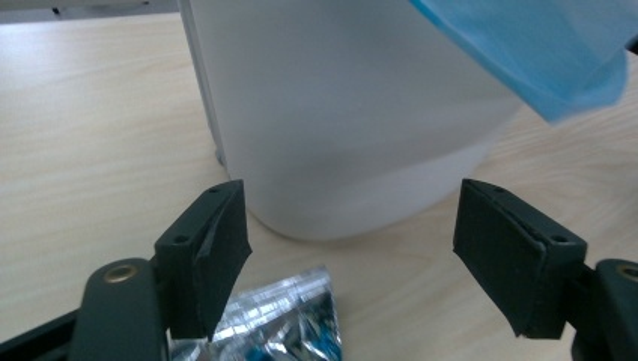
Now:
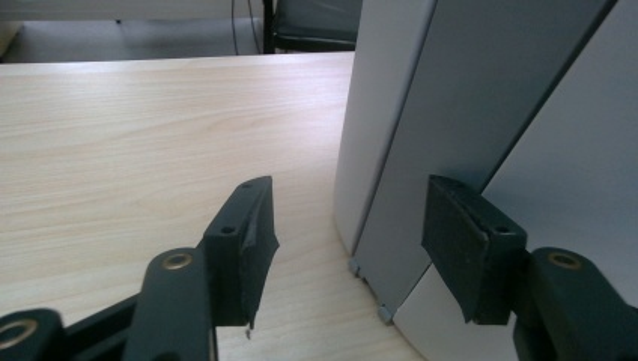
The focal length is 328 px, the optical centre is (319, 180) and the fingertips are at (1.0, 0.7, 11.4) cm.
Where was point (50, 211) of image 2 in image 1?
out of view
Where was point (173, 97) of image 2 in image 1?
[106, 48]
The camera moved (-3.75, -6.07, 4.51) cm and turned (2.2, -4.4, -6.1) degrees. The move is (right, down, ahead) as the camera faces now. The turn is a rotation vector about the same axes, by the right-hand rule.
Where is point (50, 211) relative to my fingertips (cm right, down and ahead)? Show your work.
Same point in image 1: out of view, so can't triangulate
Estimated depth ≈ 19.6 cm
Right of the camera ≈ -16.3 cm
Down from the camera ≈ 1.8 cm
Offset = (right, down, depth) − fingertips = (-16.3, 1.8, 19.6) − (1.0, 0.7, 11.4) = (-17.3, 1.1, 8.2) cm
If I closed now, would that point be between the fingertips? no
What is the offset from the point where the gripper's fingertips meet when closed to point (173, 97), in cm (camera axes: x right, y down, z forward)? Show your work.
Same point in image 1: (106, 48)
Lens distortion: small
With the camera's turn undone = (106, 48) rotated by (-2.2, 4.4, 6.1) degrees = (156, 48)
Shift in y = 48 − 97 = -49 px
Pixels from centre = 48 − 180 = -132 px
Depth = (focal length × move down − pixels from centre × move ahead) / shift = (328 × (-6.07) − (-132) × 4.51) / (-49) = (-1990.96 − (-595.32)) / (-49) = -1395.64 / (-49) = 28.5 cm
Right of the camera ≈ -12.8 cm
Down from the camera ≈ -7.4 cm
Offset = (right, down, depth) − fingertips = (-12.8, -7.4, 28.5) − (1.0, 0.7, 11.4) = (-13.8, -8.1, 17.1) cm
If I closed now, would that point be between the fingertips? no
